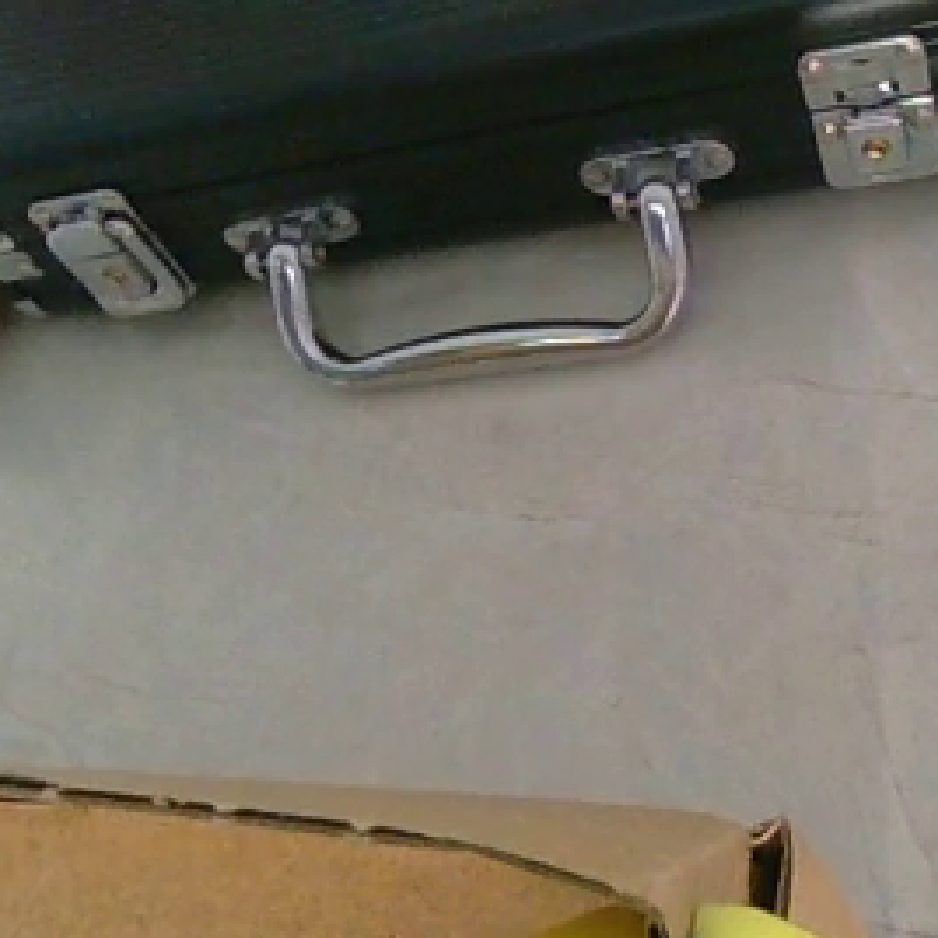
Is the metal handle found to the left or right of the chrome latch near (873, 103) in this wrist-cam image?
Left
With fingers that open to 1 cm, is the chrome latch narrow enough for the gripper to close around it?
No
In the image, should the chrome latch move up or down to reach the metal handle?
Down
